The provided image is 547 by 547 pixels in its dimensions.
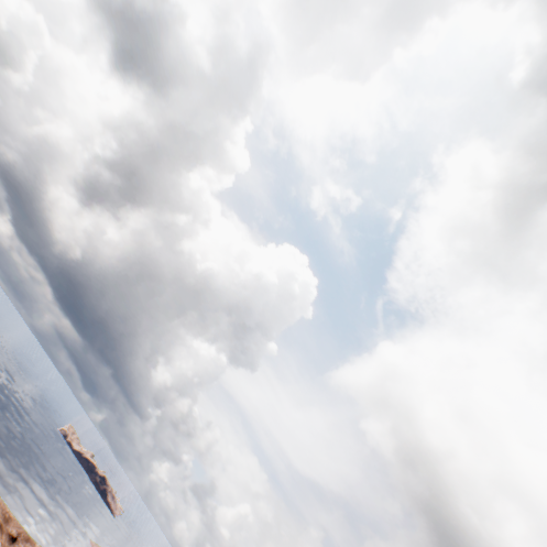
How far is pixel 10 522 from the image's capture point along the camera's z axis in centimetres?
3920

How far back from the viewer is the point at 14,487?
7403cm

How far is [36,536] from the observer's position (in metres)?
69.2

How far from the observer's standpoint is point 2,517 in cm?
3764
